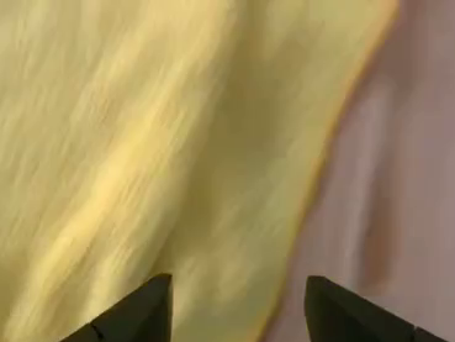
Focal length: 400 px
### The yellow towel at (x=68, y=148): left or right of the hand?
Left.

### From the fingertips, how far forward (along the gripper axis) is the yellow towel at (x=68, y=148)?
7 centimeters.

